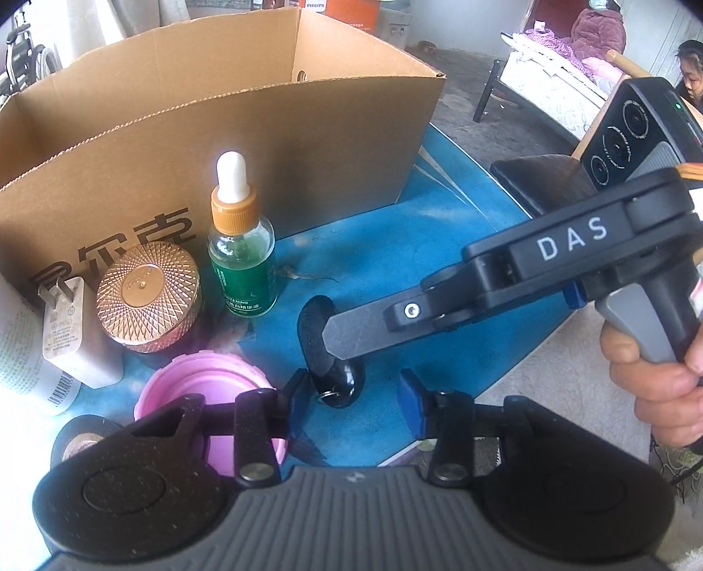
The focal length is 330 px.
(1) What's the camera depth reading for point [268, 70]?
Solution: 11.3 inches
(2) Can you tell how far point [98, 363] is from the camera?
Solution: 5.0 inches
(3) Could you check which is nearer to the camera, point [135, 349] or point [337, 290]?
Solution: point [135, 349]
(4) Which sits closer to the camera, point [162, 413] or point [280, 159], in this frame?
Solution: point [162, 413]
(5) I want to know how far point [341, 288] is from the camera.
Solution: 8.1 inches
